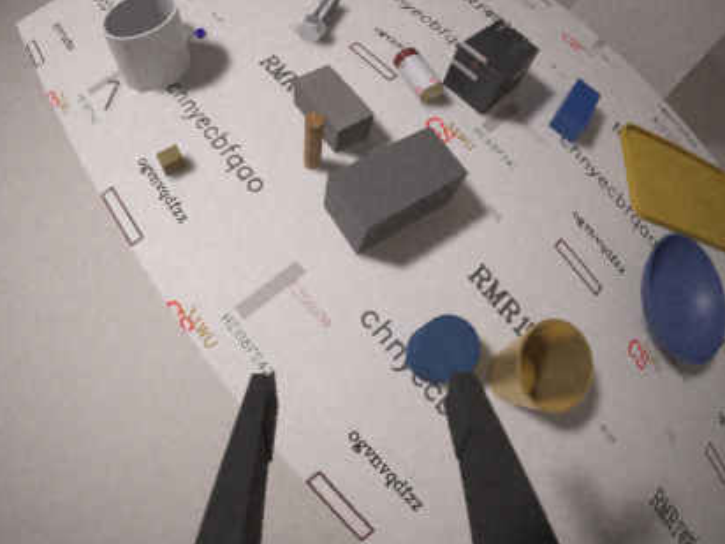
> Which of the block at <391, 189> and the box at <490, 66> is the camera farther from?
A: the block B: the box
B
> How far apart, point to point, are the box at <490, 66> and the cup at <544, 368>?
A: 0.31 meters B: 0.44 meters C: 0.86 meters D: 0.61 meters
A
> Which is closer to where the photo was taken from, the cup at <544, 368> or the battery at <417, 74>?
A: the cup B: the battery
A
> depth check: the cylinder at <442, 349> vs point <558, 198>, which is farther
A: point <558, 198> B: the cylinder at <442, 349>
A
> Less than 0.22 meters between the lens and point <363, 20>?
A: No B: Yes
A
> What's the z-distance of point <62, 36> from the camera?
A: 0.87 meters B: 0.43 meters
B
